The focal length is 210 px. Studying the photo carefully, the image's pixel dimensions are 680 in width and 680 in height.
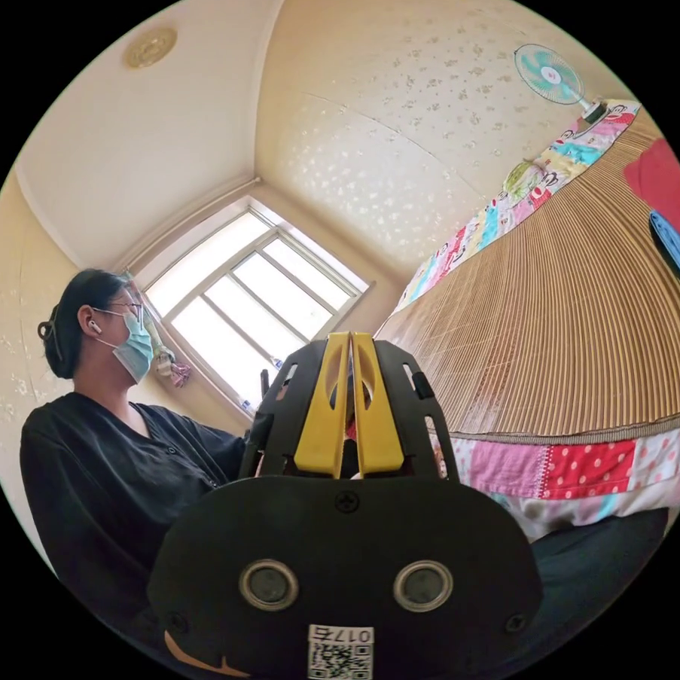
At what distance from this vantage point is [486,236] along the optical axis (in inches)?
37.00

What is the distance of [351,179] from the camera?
6.175 feet

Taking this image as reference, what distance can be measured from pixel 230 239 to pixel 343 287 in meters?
1.777

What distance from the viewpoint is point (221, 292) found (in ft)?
7.724

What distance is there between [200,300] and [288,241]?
55.91 inches

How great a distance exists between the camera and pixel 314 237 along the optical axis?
8.426 feet

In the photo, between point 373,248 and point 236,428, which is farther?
point 373,248

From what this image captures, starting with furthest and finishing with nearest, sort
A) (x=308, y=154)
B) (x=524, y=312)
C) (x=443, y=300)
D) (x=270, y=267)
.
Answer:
(x=270, y=267) > (x=308, y=154) > (x=443, y=300) > (x=524, y=312)

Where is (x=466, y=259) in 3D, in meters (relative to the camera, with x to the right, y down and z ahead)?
(0.683, -0.435, 0.979)

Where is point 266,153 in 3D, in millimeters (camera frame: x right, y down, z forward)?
(-1023, -2536, 2132)

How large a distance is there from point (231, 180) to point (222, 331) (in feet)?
7.497

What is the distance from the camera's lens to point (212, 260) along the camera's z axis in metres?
2.434

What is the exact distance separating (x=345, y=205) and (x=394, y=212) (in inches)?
25.07

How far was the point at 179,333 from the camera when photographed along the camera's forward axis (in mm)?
2048

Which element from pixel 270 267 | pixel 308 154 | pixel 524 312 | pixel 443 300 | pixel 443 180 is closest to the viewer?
pixel 524 312

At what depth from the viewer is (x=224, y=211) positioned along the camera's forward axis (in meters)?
2.469

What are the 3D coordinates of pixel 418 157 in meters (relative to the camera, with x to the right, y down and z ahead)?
(0.659, -1.545, 1.327)

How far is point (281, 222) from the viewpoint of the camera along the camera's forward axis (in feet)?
8.640

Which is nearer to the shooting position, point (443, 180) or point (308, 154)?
point (443, 180)

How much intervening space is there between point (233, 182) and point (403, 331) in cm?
329.5

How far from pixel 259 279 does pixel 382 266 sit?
1575 mm

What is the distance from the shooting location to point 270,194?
102.62 inches

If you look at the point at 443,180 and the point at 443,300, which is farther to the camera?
the point at 443,180
